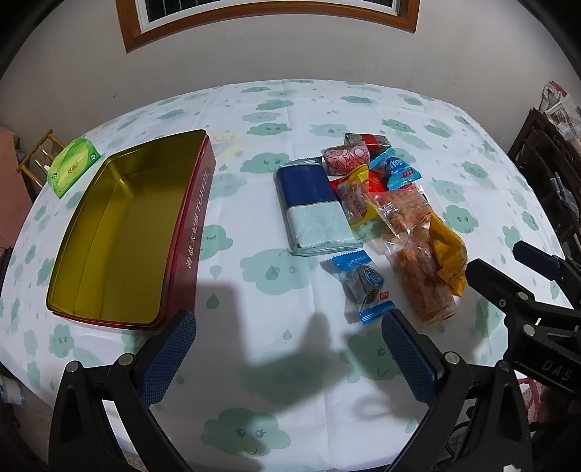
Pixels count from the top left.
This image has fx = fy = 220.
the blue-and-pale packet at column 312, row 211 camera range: 21 centimeters
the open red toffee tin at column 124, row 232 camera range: 22 centimeters
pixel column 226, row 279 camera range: 19 centimeters
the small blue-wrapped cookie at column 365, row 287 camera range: 17 centimeters
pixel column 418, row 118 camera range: 37 centimeters
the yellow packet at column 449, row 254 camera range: 16 centimeters
